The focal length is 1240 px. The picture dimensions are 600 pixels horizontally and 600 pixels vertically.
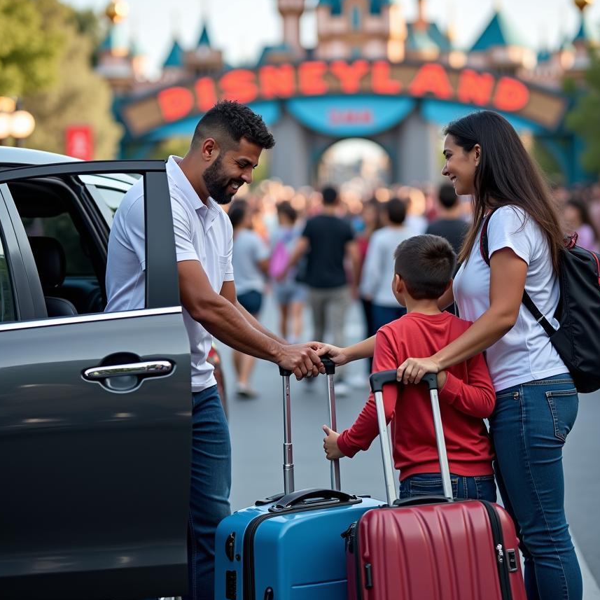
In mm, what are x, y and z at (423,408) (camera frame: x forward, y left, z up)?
(3705, -369, -325)

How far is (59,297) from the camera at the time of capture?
4524mm

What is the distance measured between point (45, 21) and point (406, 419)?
5422cm

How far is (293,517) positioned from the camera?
3278mm

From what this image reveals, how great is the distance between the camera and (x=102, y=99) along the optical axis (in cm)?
6048

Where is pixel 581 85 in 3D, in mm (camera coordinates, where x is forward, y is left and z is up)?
(72526, -16518, 12615)

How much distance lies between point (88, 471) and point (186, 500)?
0.91 feet

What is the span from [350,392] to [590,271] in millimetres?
8038

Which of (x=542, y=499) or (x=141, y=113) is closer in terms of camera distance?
(x=542, y=499)

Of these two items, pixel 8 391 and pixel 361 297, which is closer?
pixel 8 391

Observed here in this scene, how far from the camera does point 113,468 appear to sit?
3.29m

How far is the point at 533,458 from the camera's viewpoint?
12.3 ft

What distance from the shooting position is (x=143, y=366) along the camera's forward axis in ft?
11.1

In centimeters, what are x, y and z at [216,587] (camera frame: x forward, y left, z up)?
(350, 24, -81)

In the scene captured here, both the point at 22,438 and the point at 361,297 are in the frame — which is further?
the point at 361,297

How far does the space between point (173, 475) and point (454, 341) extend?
3.09 ft

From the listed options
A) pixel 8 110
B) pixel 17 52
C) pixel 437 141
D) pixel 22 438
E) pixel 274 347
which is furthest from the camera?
pixel 437 141

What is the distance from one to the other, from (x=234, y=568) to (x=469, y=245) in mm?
1270

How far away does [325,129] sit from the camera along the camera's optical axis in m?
53.8

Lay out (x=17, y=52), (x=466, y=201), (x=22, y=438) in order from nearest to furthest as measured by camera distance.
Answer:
(x=22, y=438) → (x=466, y=201) → (x=17, y=52)

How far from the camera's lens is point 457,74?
5152cm

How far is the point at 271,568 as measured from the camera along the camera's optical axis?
3.22 m

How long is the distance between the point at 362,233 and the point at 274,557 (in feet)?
57.6
